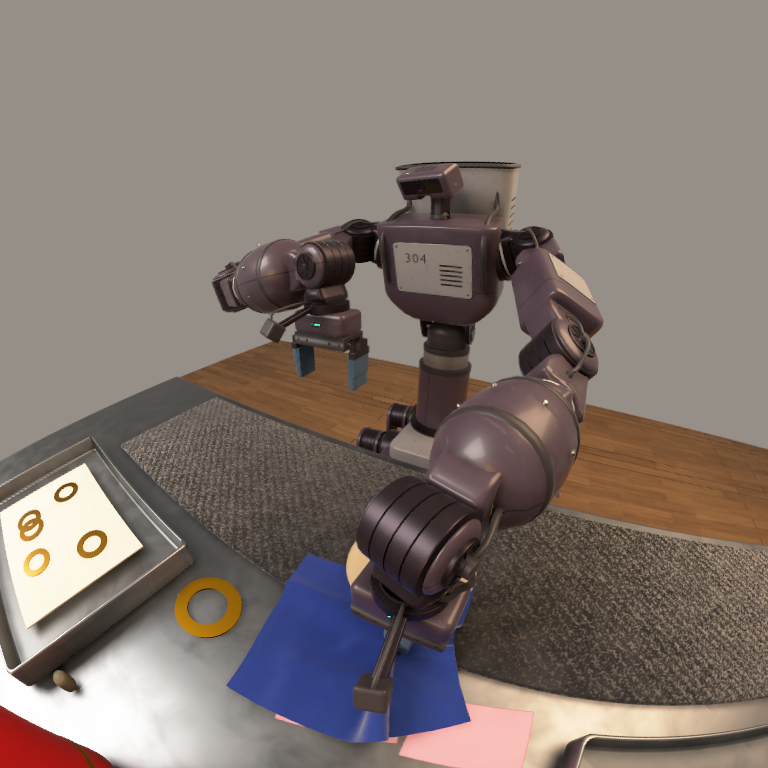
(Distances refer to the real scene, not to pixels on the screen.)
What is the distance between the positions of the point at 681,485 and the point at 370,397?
239.3 centimetres

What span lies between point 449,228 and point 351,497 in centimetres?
59.2

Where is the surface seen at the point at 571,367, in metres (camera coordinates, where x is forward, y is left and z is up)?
(0.382, -0.239, 0.021)

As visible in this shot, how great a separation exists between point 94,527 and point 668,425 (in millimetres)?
3474

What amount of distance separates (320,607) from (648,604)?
16.89 inches

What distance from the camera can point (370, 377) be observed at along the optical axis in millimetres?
3021

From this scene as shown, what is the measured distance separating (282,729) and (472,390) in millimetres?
2765

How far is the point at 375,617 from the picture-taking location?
24.9 centimetres

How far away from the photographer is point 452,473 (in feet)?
0.779

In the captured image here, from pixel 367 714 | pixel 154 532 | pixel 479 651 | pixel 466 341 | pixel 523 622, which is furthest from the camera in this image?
pixel 466 341

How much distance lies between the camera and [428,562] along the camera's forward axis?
17.6 centimetres

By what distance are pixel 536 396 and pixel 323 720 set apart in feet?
1.210

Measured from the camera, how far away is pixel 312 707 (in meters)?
0.214

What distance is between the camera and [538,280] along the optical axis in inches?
20.36

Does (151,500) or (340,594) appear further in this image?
(151,500)

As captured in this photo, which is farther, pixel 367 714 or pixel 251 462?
pixel 251 462

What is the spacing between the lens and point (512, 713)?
200mm

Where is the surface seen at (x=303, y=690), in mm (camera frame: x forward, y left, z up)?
(231, 81, -308)

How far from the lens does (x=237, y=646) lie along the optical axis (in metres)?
0.270

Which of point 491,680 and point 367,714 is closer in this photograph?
point 367,714

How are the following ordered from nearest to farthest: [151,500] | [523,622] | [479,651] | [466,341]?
[479,651], [523,622], [151,500], [466,341]

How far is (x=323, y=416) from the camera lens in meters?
2.347

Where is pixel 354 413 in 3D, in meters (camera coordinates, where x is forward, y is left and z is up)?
(2.400, 0.212, -0.212)
